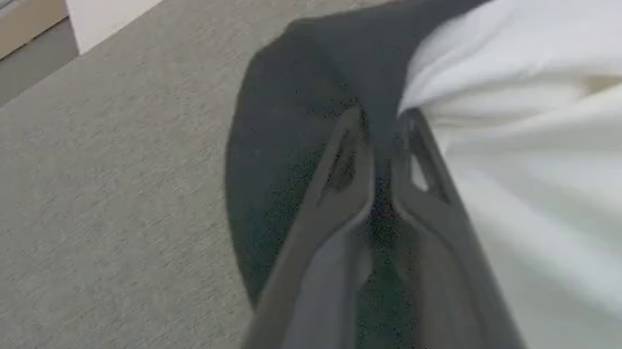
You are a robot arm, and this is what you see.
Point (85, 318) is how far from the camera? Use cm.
I'd estimate 26.4 centimeters.
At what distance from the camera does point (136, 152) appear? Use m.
Estimated at 0.282 meters.
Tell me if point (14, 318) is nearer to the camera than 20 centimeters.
no
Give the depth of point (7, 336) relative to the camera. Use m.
The camera is 0.280 meters from point (7, 336).
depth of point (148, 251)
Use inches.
Around 10.2 inches.
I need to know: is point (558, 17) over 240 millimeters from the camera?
no
